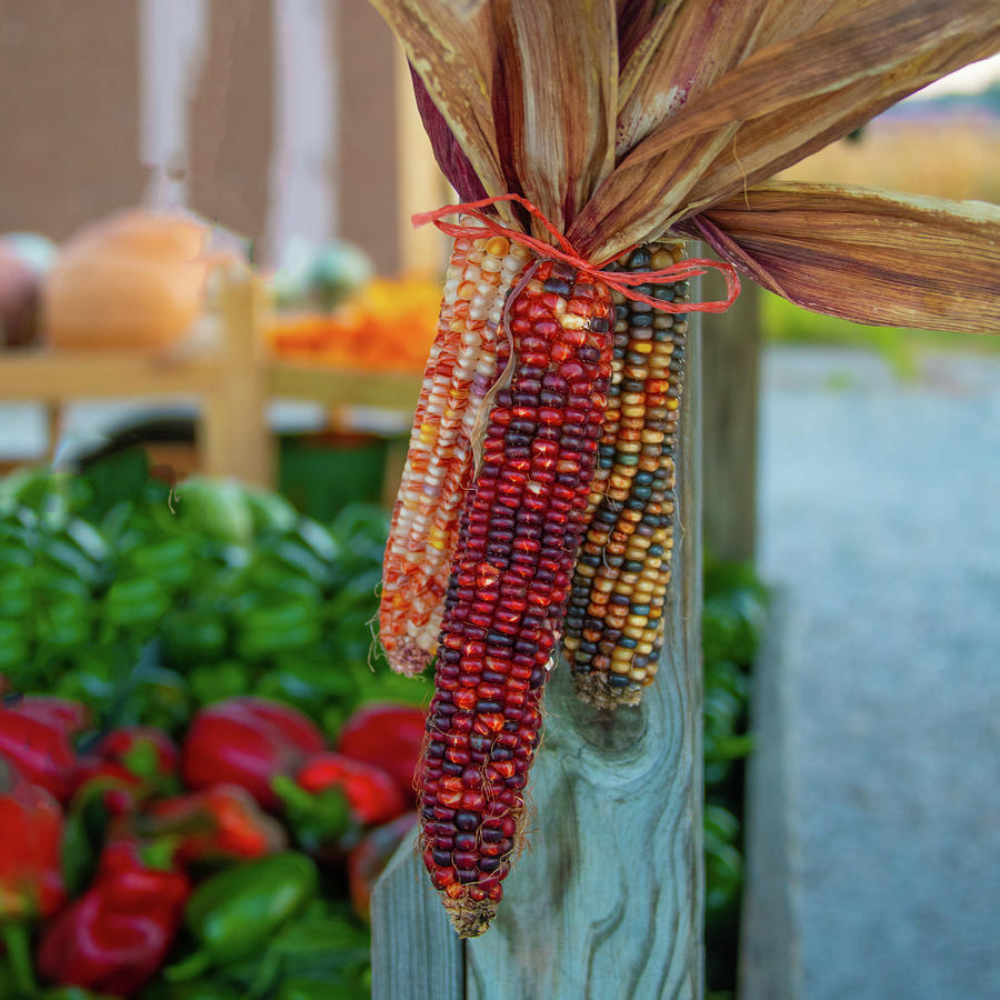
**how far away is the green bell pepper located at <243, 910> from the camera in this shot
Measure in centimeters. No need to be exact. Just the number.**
85

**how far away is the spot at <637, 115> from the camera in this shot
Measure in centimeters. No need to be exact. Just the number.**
59

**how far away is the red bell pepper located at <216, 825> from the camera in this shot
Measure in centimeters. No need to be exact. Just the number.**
91

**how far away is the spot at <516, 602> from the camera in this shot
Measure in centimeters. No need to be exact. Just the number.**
60

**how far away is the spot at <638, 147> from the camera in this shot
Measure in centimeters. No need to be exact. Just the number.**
59

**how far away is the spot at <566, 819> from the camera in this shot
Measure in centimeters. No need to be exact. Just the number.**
68

